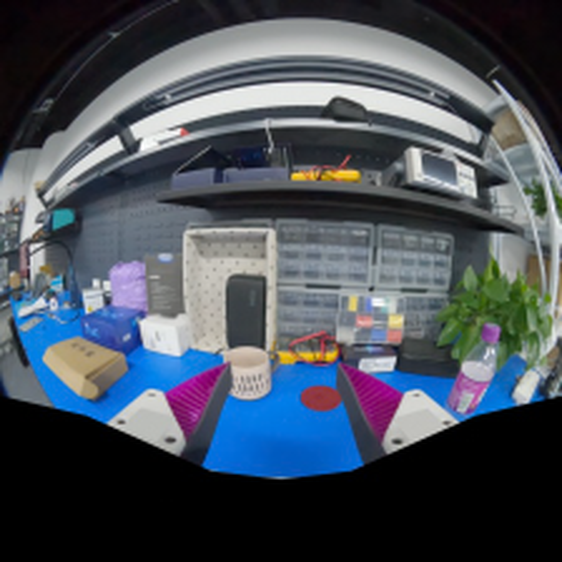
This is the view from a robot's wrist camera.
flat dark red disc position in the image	(319, 397)
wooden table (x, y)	Wooden table not visible
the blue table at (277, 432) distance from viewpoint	316 mm
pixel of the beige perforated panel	(206, 294)
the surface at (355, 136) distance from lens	527 mm
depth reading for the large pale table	Can't see any large pale table
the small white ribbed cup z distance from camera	383 mm
